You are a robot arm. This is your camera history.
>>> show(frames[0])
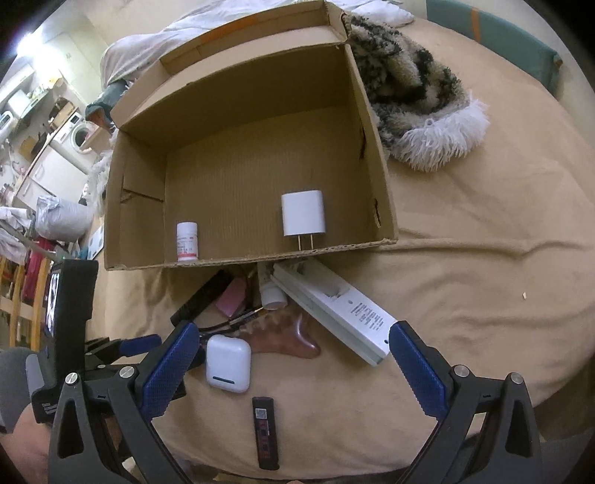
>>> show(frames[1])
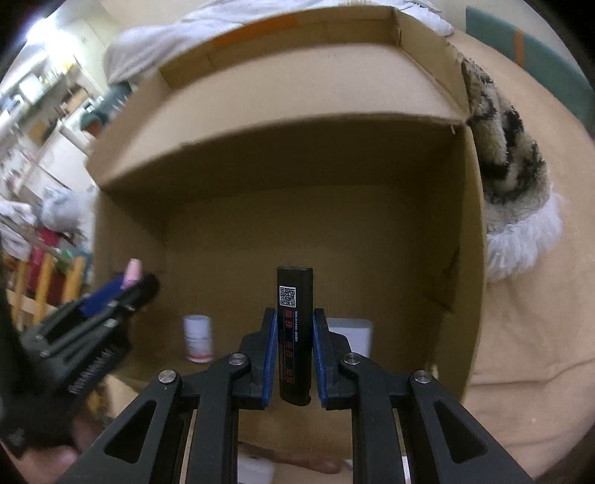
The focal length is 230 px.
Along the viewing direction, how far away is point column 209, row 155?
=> 13 cm.
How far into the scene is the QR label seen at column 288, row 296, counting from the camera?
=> 11 cm.
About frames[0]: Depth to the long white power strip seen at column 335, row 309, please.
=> 17 cm.
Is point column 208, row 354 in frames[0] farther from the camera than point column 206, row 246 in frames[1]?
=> No.
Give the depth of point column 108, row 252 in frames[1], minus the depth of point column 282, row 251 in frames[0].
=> -8 cm.
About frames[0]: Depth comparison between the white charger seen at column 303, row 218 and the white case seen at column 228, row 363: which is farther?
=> The white charger.
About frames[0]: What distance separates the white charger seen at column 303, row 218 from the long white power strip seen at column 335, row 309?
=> 9 cm.
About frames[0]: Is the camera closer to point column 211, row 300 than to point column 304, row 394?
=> No.
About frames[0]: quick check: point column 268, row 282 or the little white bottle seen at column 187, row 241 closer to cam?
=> Point column 268, row 282.
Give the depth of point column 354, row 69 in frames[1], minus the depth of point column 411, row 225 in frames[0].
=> -10 cm.
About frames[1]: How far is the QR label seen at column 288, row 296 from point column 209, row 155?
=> 10 cm.
